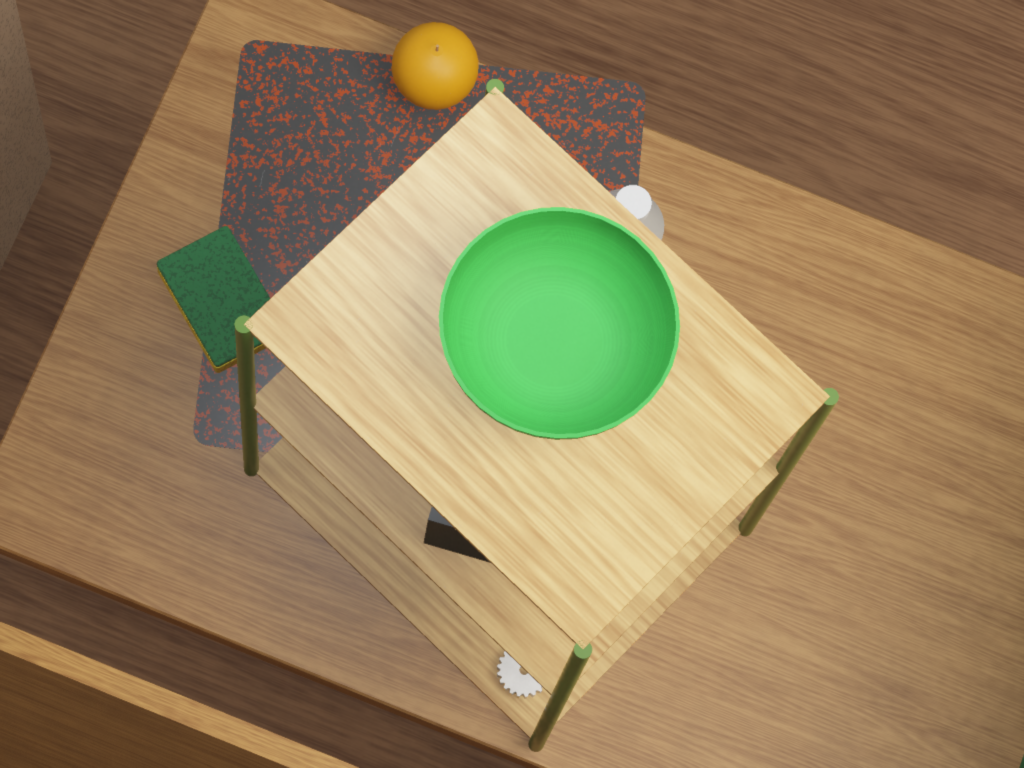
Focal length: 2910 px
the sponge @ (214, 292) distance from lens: 2.54 m
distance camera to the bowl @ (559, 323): 2.14 m
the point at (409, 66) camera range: 2.58 m
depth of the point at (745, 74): 3.54 m
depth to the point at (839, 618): 2.53 m
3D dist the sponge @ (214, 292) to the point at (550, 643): 0.48 m
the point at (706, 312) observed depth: 2.15 m
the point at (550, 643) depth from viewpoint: 2.29 m
